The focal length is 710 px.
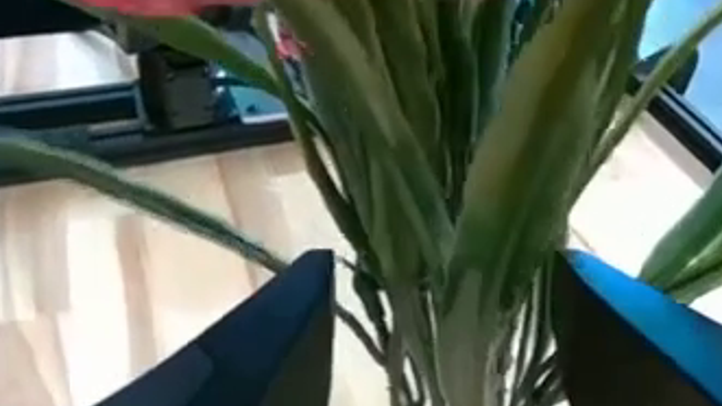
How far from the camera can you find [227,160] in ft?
1.630

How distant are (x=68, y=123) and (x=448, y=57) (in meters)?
0.449

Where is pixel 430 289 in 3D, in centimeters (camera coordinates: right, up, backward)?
(1.1, -1.4, -11.4)

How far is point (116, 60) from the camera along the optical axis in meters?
0.581

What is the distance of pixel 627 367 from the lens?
0.263ft

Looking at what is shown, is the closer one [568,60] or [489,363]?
[568,60]

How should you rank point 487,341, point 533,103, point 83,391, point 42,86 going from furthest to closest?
point 42,86 > point 83,391 > point 487,341 > point 533,103

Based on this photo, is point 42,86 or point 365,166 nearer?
point 365,166

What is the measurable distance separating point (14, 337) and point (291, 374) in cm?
35.7

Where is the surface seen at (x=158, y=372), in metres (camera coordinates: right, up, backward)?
(-0.019, -0.016, -0.070)

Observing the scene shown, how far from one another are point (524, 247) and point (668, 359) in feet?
0.116

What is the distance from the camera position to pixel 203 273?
0.422m

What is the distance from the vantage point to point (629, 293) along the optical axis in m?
0.086

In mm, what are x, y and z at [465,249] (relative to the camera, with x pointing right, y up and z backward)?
(16, -7, -105)

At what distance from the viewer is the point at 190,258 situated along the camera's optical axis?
0.430 m

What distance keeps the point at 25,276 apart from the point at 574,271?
387 millimetres

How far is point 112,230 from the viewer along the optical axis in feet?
1.457

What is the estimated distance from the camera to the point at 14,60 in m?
0.571

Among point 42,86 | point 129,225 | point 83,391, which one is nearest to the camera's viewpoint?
point 83,391

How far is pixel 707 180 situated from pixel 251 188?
1.089 ft

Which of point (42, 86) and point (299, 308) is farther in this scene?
point (42, 86)

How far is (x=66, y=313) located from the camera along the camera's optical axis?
396 mm
